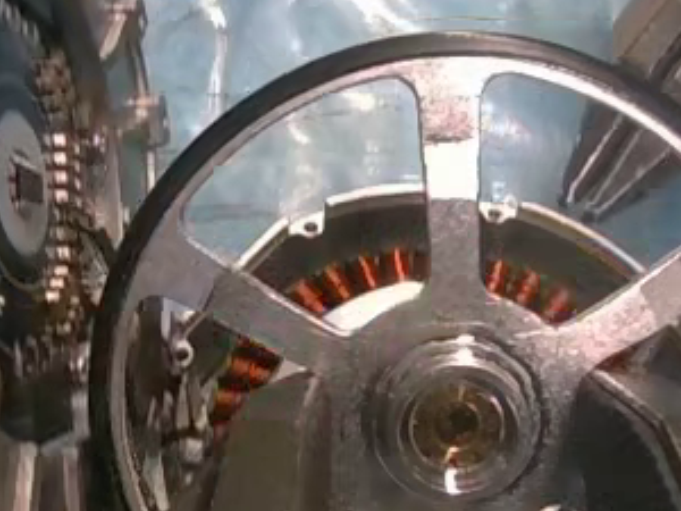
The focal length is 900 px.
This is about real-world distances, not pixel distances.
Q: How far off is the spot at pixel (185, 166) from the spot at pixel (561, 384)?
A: Around 49 millimeters
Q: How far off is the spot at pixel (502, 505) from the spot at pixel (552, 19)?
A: Around 187 millimeters
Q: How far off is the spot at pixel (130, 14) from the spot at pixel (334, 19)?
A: Around 117 millimeters
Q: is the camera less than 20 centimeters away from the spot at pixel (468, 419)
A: Yes
